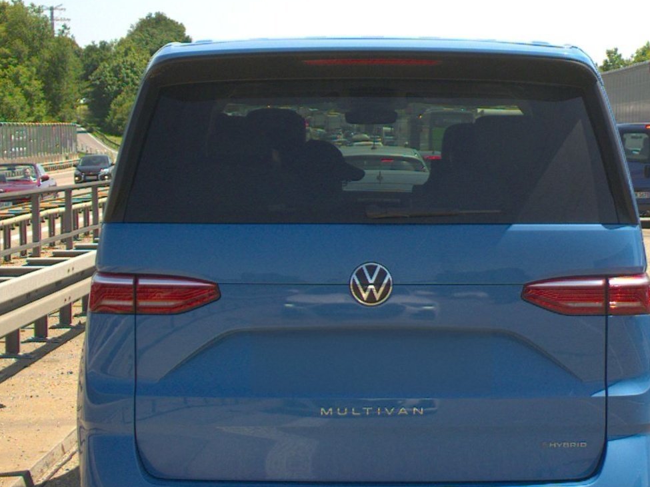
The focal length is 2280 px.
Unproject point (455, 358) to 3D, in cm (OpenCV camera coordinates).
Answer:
(40, 35, 691)

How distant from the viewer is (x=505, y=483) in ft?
22.6

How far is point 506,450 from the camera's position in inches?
270

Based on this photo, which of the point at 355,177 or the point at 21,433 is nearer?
the point at 355,177

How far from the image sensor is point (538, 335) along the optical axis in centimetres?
686

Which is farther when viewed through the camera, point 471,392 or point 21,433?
point 21,433

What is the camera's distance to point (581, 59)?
7327 mm

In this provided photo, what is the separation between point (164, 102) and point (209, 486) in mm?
1167

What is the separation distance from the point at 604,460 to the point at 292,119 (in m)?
1.39

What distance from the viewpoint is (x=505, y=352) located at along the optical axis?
6.91m

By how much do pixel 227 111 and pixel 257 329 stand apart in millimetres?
678

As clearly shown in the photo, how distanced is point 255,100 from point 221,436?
1.05 m

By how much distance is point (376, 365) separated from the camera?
6.97 metres

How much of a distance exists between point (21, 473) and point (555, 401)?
3.96m

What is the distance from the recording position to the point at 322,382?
22.7ft

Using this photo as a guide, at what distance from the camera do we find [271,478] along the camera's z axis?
690 cm

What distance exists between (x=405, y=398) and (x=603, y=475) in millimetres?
646

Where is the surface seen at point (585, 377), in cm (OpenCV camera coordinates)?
(79, 40, 688)

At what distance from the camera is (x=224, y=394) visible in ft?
22.8

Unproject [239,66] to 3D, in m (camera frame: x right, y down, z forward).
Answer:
(-0.26, -0.53, 6.90)

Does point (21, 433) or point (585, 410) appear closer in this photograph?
point (585, 410)
